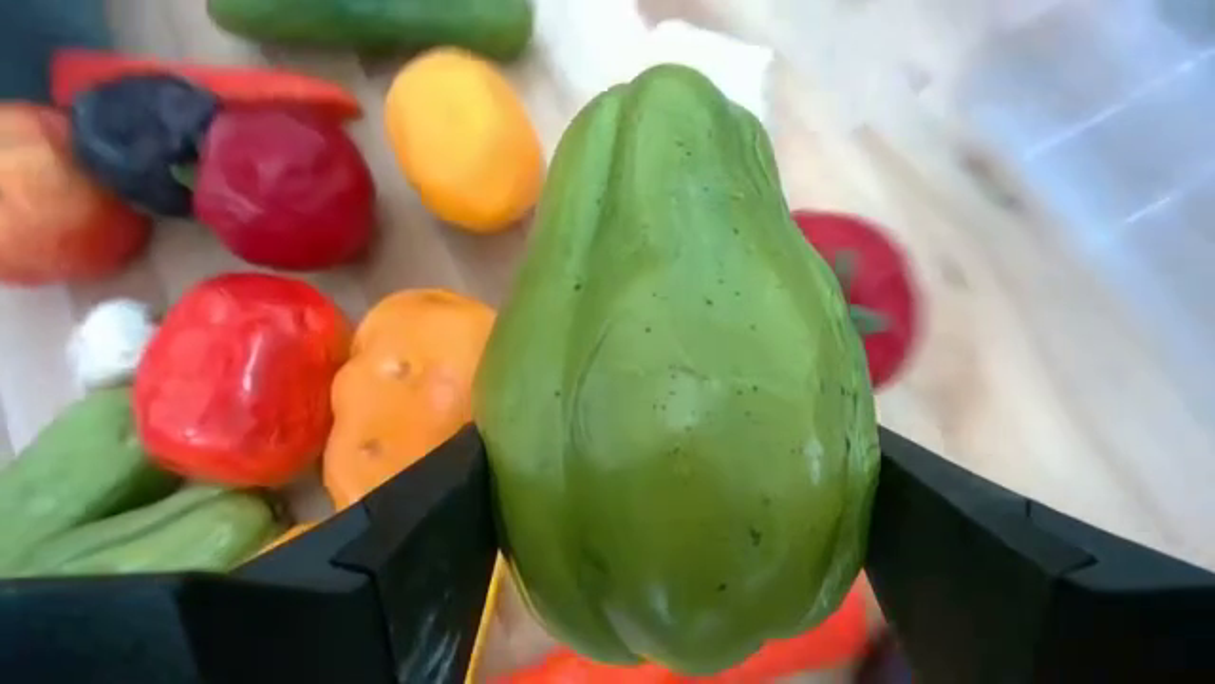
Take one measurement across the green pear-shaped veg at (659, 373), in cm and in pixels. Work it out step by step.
True size ≈ 6.2 cm
Endpoints: (474, 401), (863, 344)
Size in the image = √((863 − 474)² + (401 − 344)²) = 393 px
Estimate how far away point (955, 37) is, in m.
0.268
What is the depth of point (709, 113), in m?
0.100
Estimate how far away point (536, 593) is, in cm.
9.2
